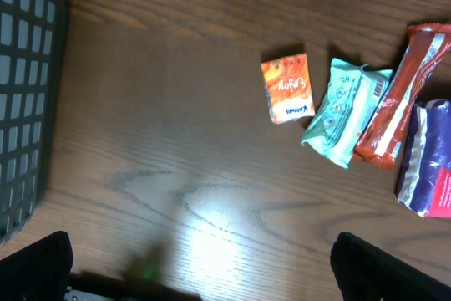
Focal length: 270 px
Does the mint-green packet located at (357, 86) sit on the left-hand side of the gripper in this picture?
no

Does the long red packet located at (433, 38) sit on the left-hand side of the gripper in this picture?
no

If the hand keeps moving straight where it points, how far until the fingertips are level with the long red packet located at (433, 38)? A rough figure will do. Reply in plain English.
Still 25 cm.

